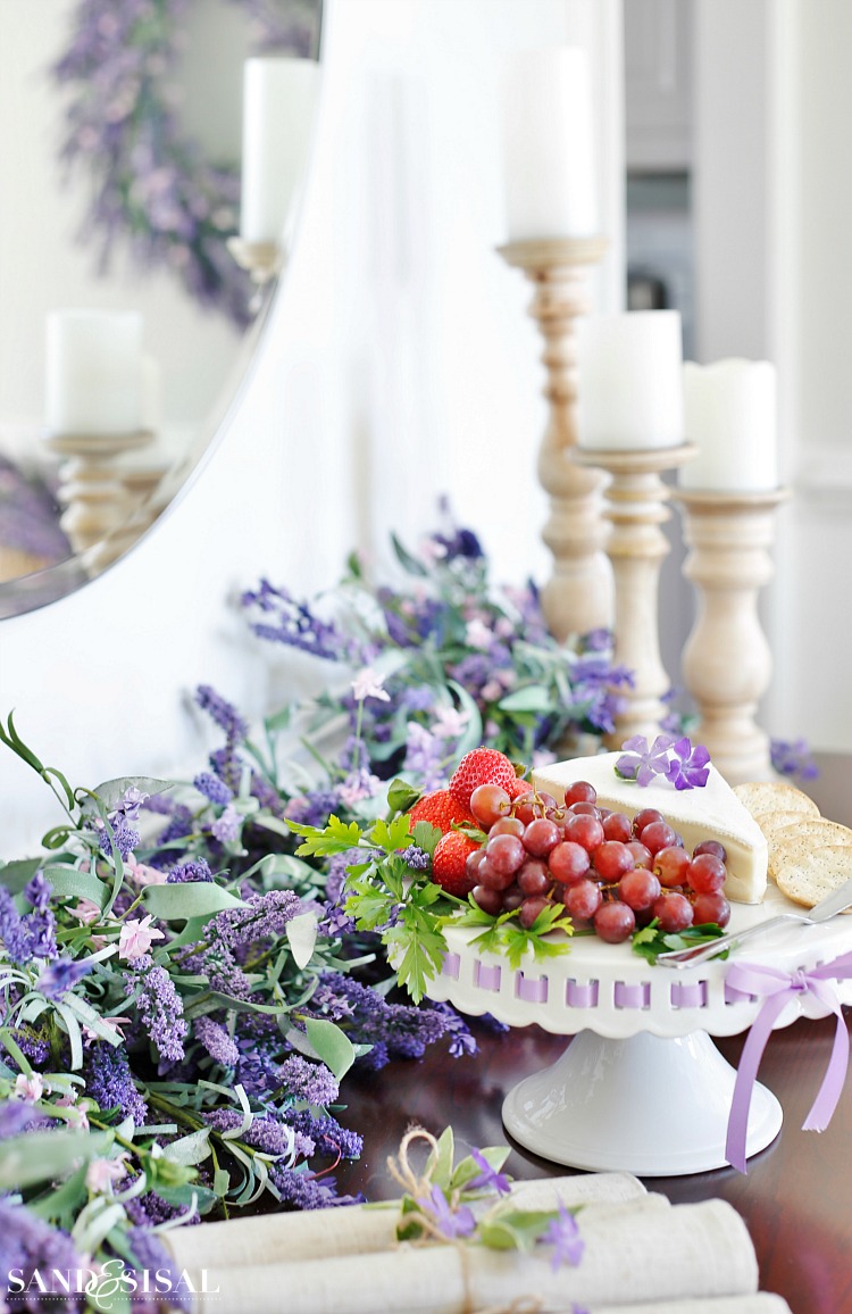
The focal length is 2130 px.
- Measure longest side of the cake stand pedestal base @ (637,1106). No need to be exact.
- 14 centimeters.
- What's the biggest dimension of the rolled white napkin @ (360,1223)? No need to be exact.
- 21 centimeters.
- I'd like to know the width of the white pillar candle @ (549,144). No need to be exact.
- 7 centimeters.
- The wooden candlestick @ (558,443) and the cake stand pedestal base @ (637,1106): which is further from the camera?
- The wooden candlestick.
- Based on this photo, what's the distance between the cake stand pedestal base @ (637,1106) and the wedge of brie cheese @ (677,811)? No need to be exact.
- 15 centimeters.
